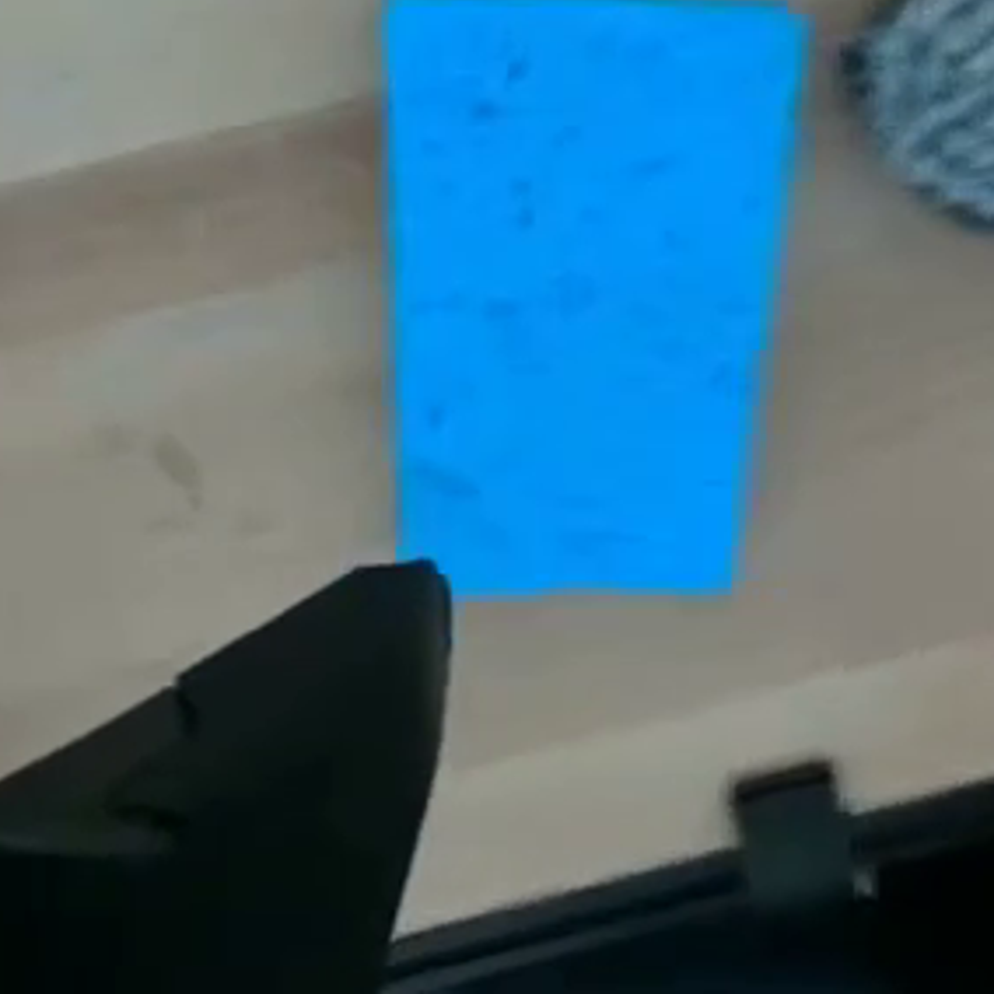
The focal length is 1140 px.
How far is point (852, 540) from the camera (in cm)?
23.4
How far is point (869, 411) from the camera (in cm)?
22.1
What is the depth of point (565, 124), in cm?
17.5
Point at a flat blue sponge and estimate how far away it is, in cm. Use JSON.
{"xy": [593, 274], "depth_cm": 18.7}
